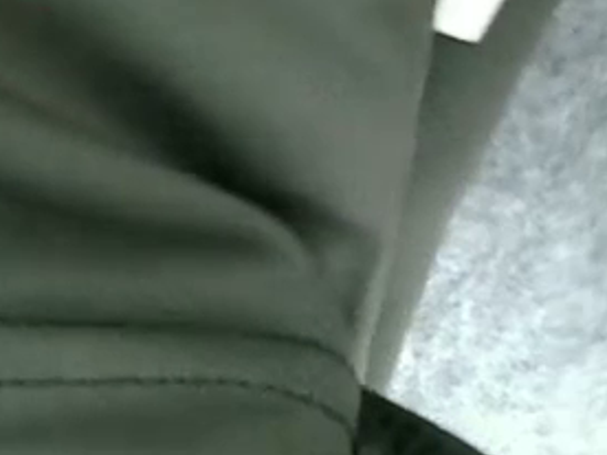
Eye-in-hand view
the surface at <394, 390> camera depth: 15.7 centimetres
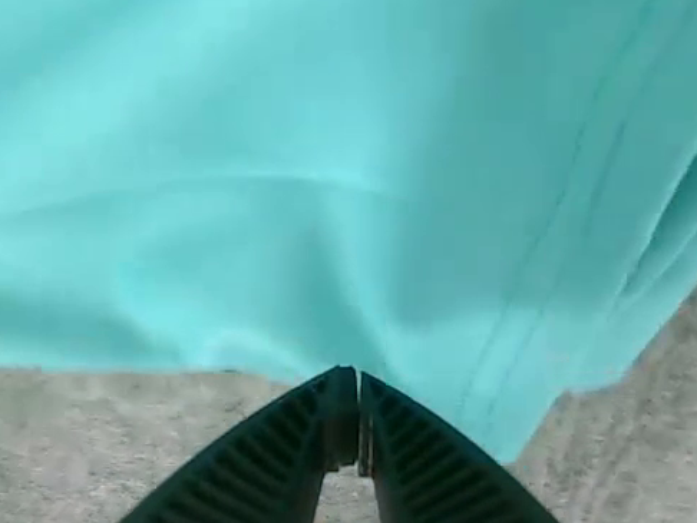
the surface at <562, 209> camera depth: 14.5 centimetres
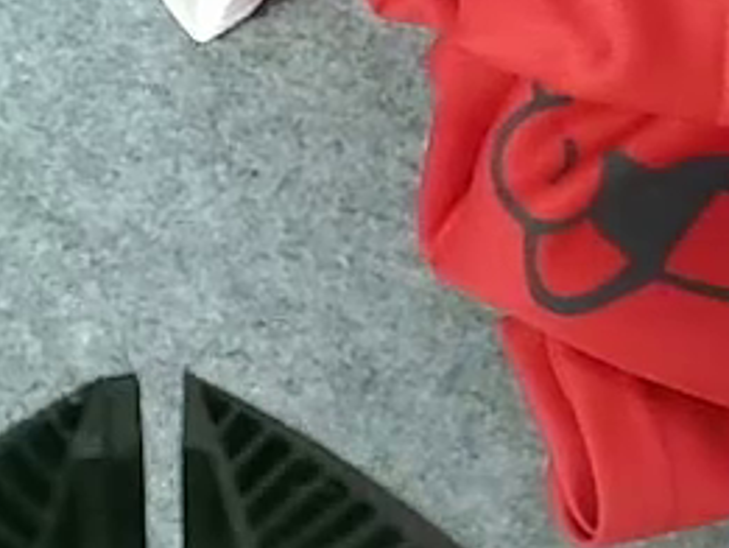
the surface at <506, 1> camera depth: 20.7 centimetres
